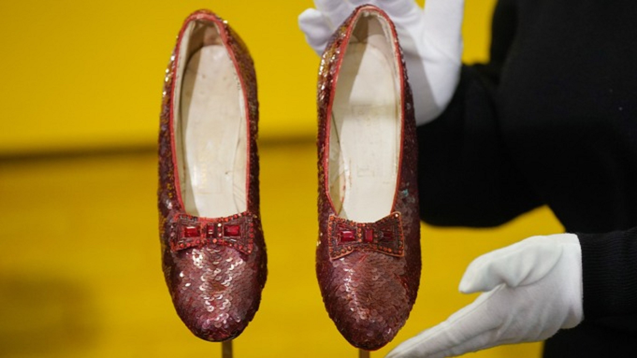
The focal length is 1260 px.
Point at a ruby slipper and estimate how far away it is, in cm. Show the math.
Position in the image: (367, 181)
Endpoints: (362, 8), (369, 349)
Span in pixels = √((369 - 362)² + (349 - 8)²) = 341 px
True span ≈ 24.1 cm
Depth = focal length × true span / span in pixels = 1260 × 24.1 / 341 = 89.0 cm
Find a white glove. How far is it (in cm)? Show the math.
Position in the image: (511, 298)
Endpoints: (386, 356), (580, 259)
Span in pixels = √((580 - 386)² + (356 - 259)²) = 217 px
True span ≈ 15.1 cm
Depth = focal length × true span / span in pixels = 1260 × 15.1 / 217 = 87.7 cm
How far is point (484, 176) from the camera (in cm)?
110.1
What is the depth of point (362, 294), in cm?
81.9
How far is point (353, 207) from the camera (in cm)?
92.2
